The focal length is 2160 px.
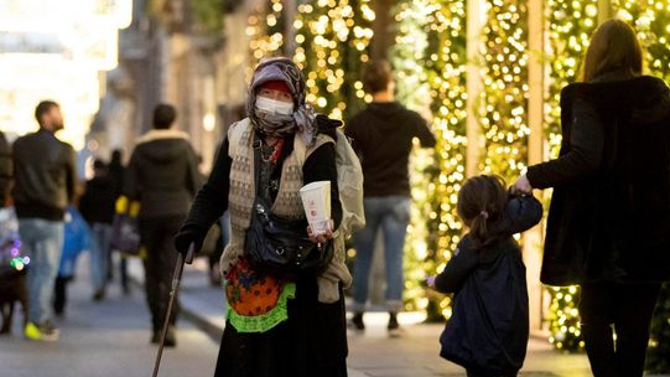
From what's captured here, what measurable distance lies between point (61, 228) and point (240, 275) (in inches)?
371

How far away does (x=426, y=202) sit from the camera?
17780mm

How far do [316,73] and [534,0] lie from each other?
7357mm

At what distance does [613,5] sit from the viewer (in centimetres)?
1245

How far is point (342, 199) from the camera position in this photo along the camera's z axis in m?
8.16

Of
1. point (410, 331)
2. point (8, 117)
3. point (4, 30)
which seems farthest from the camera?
point (8, 117)

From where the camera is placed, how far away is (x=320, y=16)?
22618mm

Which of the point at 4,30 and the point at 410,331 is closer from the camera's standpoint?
the point at 410,331

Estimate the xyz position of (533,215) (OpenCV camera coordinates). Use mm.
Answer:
(800, 107, 8732)

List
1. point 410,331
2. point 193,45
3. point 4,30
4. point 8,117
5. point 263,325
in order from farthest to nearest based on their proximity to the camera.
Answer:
point 8,117 > point 193,45 > point 4,30 > point 410,331 > point 263,325

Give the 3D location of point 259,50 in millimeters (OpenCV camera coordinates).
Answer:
(-1096, -2004, 31308)

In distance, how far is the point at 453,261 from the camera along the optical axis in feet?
29.0

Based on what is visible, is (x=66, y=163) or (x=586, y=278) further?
(x=66, y=163)

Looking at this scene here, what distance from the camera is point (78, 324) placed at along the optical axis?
1969cm

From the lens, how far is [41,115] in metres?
17.4

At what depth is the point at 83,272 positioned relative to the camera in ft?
118

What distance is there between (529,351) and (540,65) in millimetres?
2203

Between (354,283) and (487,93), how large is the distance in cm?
168

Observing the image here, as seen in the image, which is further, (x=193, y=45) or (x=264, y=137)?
(x=193, y=45)

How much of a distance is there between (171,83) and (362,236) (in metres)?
44.7

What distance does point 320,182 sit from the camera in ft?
25.8

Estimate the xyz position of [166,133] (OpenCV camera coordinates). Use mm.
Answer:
(-1287, -421, 16481)

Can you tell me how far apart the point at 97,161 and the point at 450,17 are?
1280 cm
